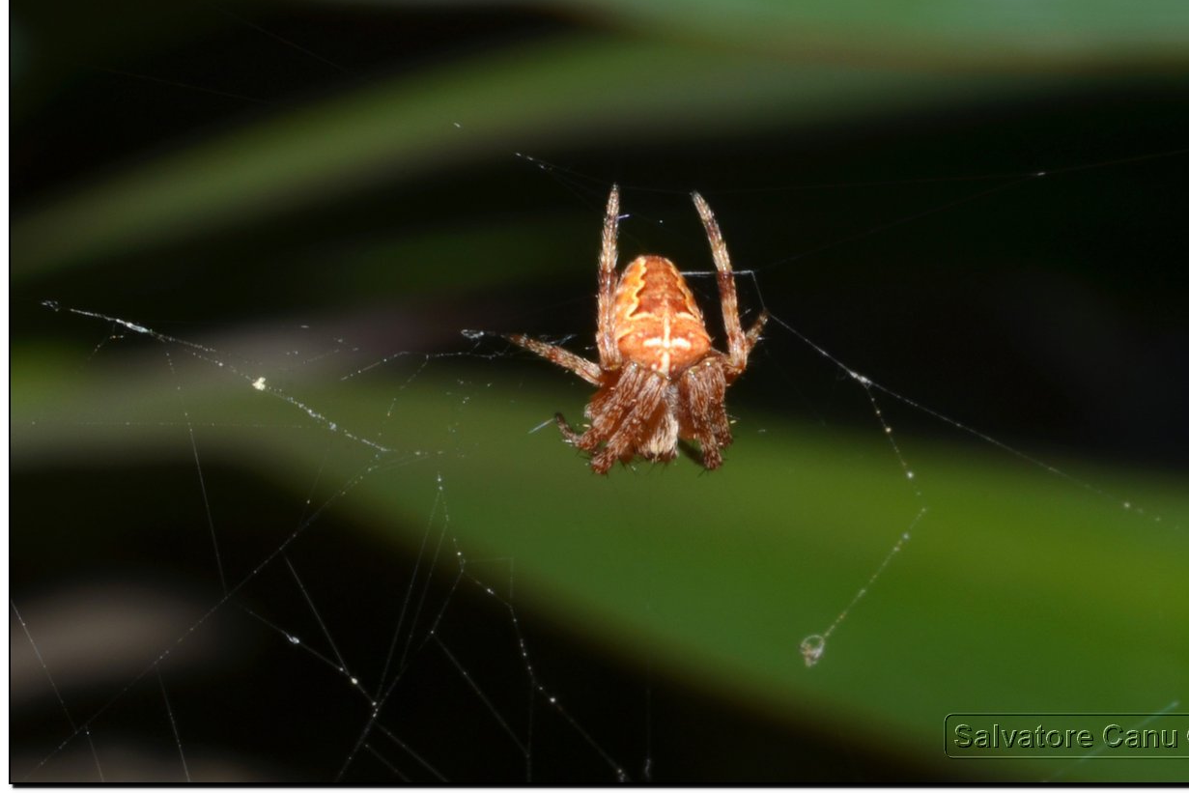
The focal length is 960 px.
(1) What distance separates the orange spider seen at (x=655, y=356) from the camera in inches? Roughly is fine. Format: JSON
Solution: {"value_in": 2}
